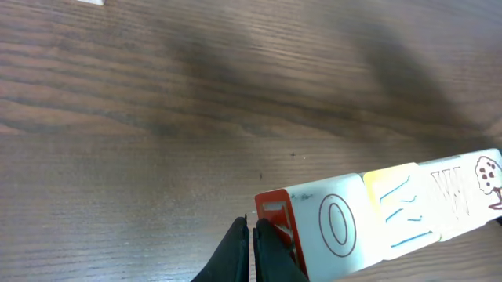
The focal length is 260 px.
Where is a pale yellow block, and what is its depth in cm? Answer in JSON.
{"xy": [400, 207], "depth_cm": 9.3}
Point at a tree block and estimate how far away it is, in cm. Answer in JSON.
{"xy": [489, 176], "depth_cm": 11.6}
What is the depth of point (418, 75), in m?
0.321
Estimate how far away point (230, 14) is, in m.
0.252
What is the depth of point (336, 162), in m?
0.256
